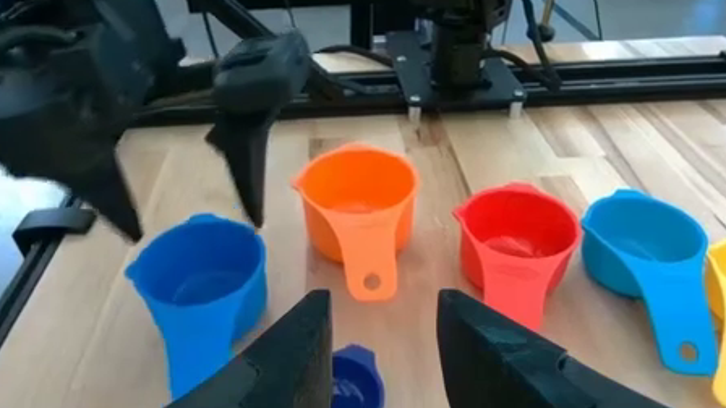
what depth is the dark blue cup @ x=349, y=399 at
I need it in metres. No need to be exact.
approx. 0.28 m

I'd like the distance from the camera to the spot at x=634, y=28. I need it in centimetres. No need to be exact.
approx. 292 cm

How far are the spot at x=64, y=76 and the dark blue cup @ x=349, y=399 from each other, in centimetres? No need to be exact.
approx. 20 cm

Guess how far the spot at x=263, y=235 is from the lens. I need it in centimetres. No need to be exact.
approx. 41 cm

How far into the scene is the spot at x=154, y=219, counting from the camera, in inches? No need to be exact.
approx. 17 in

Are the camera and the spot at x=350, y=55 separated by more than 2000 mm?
no

